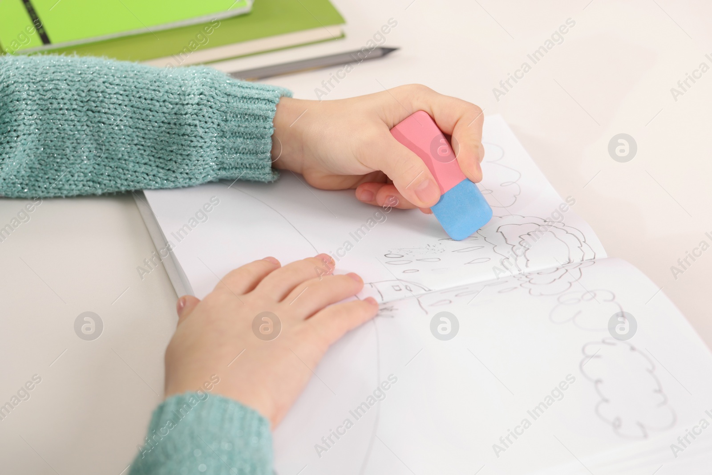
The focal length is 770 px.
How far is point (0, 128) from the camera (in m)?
0.351
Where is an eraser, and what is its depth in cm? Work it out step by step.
Pixel: (447, 174)
Opposite edges: (411, 116), (475, 230)
Apparent size = √((475 − 411)² + (230 − 116)²) = 131 px
Actual size ≈ 5.9 cm
Depth = focal length × actual size / apparent size = 770 × 5.9 / 131 = 34.7 cm
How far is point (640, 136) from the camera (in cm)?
42.2
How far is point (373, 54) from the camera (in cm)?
46.1
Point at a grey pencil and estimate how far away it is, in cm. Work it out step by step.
Pixel: (313, 63)
Opposite edges: (230, 75), (397, 49)
Apparent size = √((397 − 230)² + (75 − 49)²) = 169 px
Actual size ≈ 9.8 cm
Depth = focal length × actual size / apparent size = 770 × 9.8 / 169 = 44.7 cm
